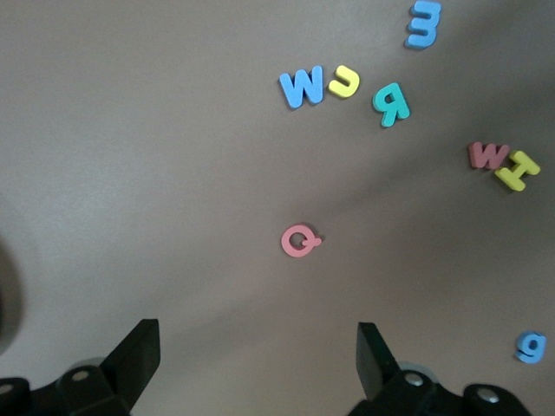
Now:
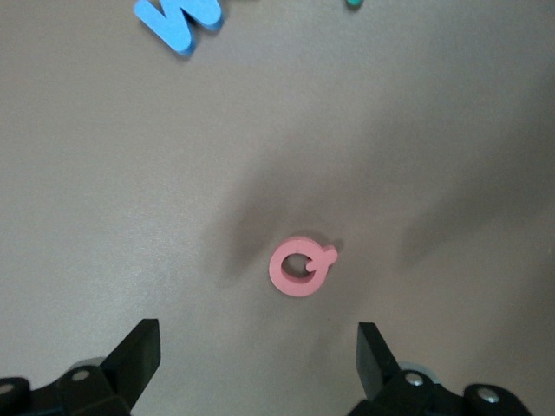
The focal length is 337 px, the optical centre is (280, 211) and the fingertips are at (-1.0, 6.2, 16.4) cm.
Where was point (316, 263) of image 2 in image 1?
[309, 242]
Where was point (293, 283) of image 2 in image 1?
[292, 248]
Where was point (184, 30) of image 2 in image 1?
[300, 98]
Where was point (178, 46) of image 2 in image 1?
[293, 104]
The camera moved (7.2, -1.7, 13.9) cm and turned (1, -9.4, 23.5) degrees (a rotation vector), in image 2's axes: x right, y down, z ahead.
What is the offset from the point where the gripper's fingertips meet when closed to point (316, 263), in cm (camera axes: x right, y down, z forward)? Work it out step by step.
In image 1: (309, 242)
Lens distortion: small
With the camera's turn undone = (309, 242) rotated by (-1, 9.4, -23.5) degrees = (376, 223)
Parallax in x = 376 - 316 = 60 px
Pixels from centre = 376 - 280 = 96 px
Depth = (focal length × move right - pixels from centre × move ahead) / parallax = (337 × 7.2 - 96 × 13.9) / 60 = (2426.4 - 1334.4) / 60 = 1092 / 60 = 18.2 cm
Right of the camera = (x - centre x) × depth / focal length = (316 - 280) × 18.2 / 337 = 1.9 cm
Down from the camera = (y - centre y) × depth / focal length = (263 - 211) × 18.2 / 337 = 2.8 cm
From the fingertips = (right, down, depth) - fingertips = (1.9, 2.8, 18.2) - (-1.0, 6.2, 16.4) = (2.9, -3.4, 1.8) cm
Is that point where the fingertips would close? no
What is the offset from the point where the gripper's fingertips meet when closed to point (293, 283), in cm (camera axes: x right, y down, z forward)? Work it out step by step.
In image 1: (292, 248)
Lens distortion: small
With the camera's turn undone = (292, 248) rotated by (-1, 9.4, -23.5) degrees = (362, 235)
Parallax in x = 362 - 293 = 69 px
Pixels from centre = 362 - 280 = 82 px
Depth = (focal length × move right - pixels from centre × move ahead) / parallax = (337 × 7.2 - 82 × 13.9) / 69 = (2426.4 - 1139.8) / 69 = 1286.6 / 69 = 18.6 cm
Right of the camera = (x - centre x) × depth / focal length = (293 - 280) × 18.6 / 337 = 0.7 cm
Down from the camera = (y - centre y) × depth / focal length = (283 - 211) × 18.6 / 337 = 4.0 cm
From the fingertips = (right, down, depth) - fingertips = (0.7, 4.0, 18.6) - (-1.0, 6.2, 16.4) = (1.7, -2.2, 2.2) cm
Is that point where the fingertips would close? no
